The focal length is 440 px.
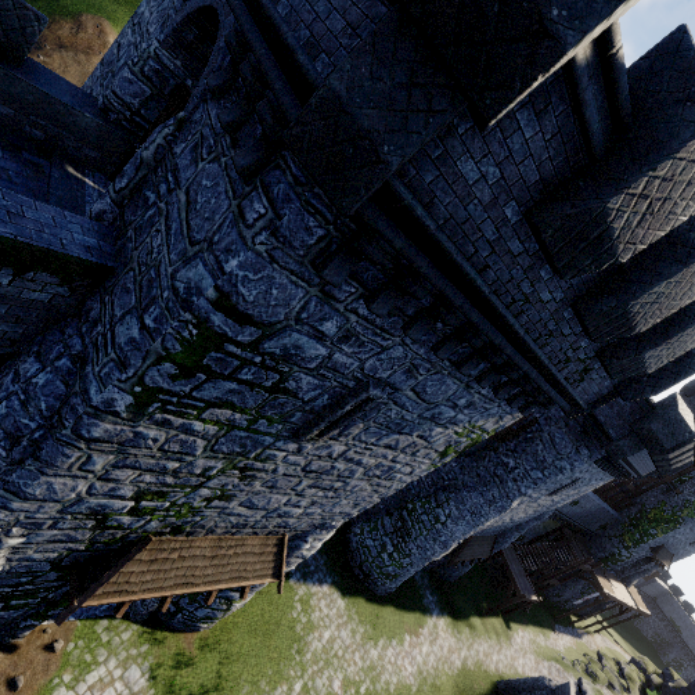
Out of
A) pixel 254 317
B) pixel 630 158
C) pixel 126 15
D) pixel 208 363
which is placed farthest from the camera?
pixel 126 15

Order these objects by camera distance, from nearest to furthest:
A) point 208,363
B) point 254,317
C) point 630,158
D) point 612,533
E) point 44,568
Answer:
point 630,158, point 254,317, point 208,363, point 44,568, point 612,533

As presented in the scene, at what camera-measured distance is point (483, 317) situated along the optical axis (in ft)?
21.6

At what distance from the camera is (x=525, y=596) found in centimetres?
2942

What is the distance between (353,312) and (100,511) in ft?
20.0

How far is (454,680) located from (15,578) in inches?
942

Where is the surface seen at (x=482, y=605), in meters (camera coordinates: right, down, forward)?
(9.73, 18.56, 31.07)

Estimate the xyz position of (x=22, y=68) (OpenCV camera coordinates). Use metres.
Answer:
(-5.48, -4.71, 7.80)

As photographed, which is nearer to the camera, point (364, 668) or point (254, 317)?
point (254, 317)

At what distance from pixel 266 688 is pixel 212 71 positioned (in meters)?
18.7

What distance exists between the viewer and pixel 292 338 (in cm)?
607

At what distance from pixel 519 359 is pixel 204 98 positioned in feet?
21.7

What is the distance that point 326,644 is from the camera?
18950 mm

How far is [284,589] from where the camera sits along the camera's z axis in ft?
62.5

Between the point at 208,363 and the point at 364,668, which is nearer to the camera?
the point at 208,363

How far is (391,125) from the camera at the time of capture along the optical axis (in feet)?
12.0

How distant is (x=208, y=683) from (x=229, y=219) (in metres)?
15.8

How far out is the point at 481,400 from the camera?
32.6 ft

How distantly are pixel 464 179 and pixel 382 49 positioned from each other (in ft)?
4.40

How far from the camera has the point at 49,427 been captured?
249 inches

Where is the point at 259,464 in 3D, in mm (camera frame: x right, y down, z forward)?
(-1725, 2326, 8776)

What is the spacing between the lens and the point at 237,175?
5.32m

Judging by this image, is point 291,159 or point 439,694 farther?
point 439,694
